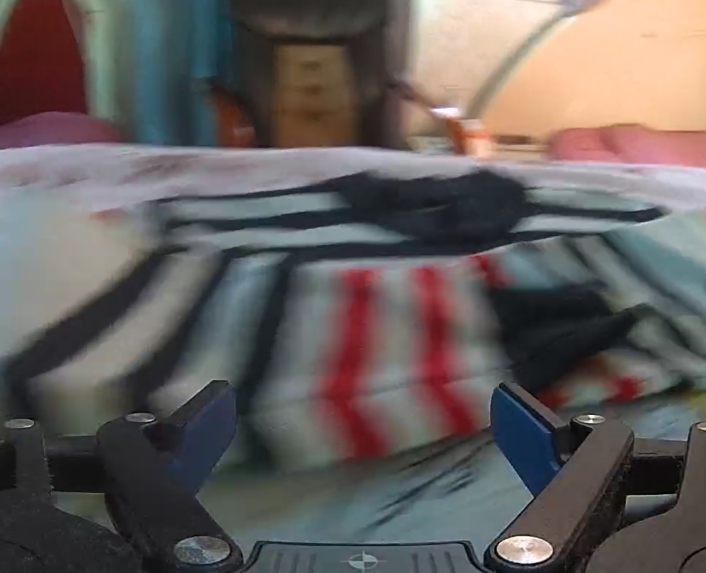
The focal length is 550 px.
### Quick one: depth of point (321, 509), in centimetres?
18.7 cm

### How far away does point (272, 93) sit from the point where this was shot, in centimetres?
128.6 cm

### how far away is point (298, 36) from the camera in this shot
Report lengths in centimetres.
126.7 cm

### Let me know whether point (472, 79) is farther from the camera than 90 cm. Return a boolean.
true

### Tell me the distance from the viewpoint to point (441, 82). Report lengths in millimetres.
1669 mm

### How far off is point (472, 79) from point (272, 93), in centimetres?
73.3 cm

